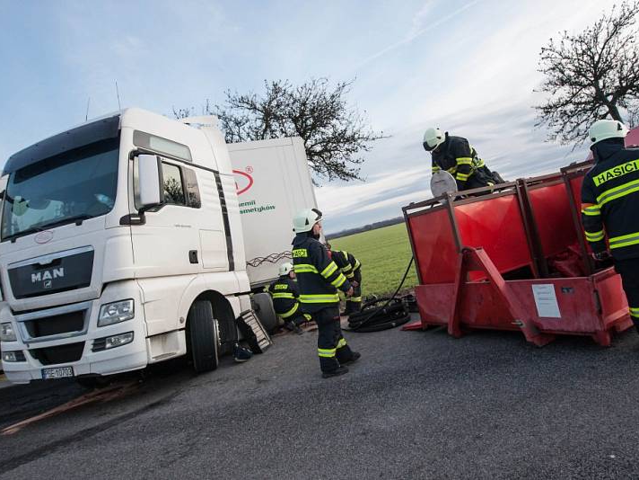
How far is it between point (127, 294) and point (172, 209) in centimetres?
114

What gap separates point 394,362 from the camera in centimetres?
460

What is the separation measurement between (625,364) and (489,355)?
109 centimetres

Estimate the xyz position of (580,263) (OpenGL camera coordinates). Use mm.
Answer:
(3004, -274, -5271)

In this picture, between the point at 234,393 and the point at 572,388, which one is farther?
the point at 234,393

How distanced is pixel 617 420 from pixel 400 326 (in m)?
3.70

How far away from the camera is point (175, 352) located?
4816 millimetres

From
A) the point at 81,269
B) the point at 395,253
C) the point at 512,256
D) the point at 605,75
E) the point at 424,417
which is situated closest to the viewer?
the point at 424,417

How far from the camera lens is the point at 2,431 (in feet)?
16.0

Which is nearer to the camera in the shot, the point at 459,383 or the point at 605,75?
the point at 459,383

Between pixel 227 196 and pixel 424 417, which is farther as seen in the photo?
pixel 227 196

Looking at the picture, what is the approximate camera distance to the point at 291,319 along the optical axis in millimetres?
7567

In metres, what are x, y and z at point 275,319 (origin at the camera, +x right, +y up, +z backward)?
(-0.72, -1.31, -7.47)

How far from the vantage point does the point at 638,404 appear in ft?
9.16

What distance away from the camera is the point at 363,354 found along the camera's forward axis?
5225 millimetres

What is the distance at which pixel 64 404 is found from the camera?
18.5 ft

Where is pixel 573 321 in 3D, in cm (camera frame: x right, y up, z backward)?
(218, -70, -392)

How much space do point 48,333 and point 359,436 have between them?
11.5 ft

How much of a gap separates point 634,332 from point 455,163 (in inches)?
113

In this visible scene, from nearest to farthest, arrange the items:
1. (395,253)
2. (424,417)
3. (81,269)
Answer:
(424,417) < (81,269) < (395,253)

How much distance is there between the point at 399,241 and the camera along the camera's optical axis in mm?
38318

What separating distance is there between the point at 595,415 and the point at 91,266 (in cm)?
433

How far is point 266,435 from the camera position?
11.1ft
